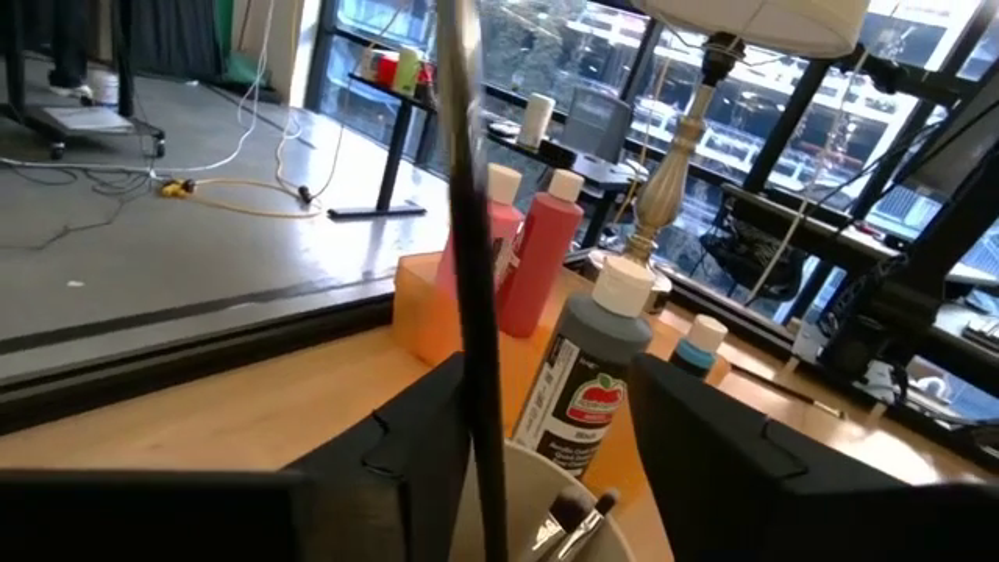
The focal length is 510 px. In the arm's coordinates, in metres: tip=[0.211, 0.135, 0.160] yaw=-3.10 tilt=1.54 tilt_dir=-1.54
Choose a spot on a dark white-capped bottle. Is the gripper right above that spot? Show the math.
Dark white-capped bottle: pixel (590, 383)
Going straight down, the gripper lands: below the picture
Error right in the picture ≈ 0.061 m
Error up in the picture ≈ 0.130 m
Picture right, in the arm's axes = (cos(yaw), sin(yaw)) = (cos(-3.10), sin(-3.10)) = (-0.999, -0.042)
Picture up, in the arm's axes = (-sin(yaw), cos(yaw)) = (0.042, -0.999)
Move = error right · picture right + error up · picture up = 0.061 · (-0.999, -0.042) + 0.130 · (0.042, -0.999) = (-0.055, -0.132) m
Goal = tip + move = (0.211, 0.135) + (-0.055, -0.132) = (0.156, 0.003) m
Length of the move = √((-0.055)² + (-0.132)²) = 0.143 m
Lined up (within 0.02 m)? 0.143 ≥ 0.02, so no
